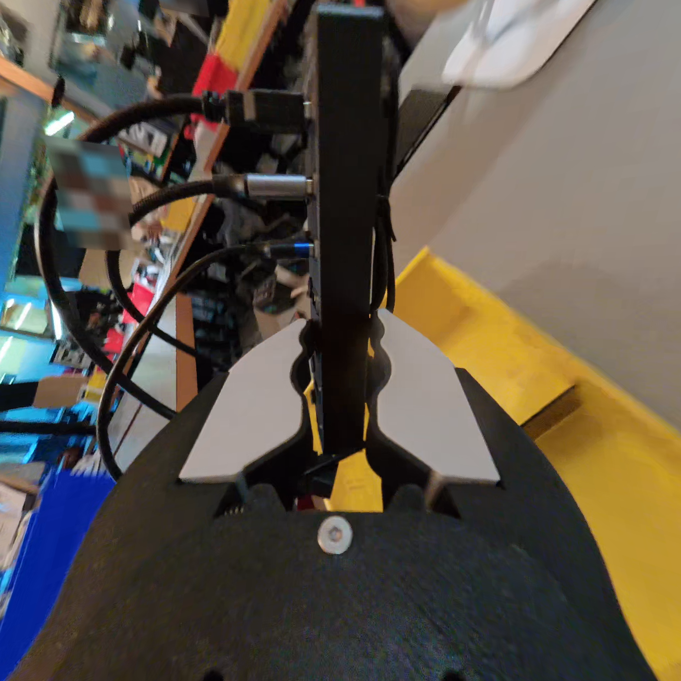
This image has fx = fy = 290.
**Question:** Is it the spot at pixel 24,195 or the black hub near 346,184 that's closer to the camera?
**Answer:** the black hub near 346,184

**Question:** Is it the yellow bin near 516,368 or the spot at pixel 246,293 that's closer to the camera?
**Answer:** the yellow bin near 516,368

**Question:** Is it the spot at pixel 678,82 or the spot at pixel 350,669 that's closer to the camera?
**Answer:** the spot at pixel 350,669

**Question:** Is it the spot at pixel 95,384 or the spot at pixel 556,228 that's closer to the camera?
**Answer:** the spot at pixel 556,228

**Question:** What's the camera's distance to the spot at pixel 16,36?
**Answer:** roughly 439cm

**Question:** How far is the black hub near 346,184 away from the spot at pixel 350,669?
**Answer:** roughly 11cm

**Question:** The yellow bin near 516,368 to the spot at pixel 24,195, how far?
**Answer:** roughly 729cm

